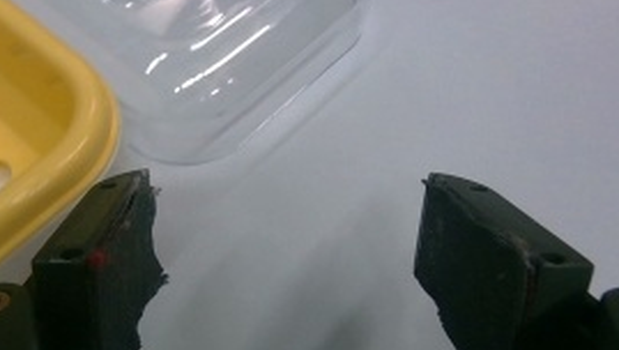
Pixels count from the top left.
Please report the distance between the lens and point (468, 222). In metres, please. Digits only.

0.085

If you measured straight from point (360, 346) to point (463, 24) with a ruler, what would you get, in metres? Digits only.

0.118

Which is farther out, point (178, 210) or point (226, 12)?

point (226, 12)

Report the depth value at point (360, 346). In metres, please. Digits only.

0.122

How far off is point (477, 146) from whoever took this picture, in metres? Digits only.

0.157

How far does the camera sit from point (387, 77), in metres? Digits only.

0.165

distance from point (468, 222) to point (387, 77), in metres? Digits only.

0.089

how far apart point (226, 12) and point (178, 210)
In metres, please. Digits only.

0.075

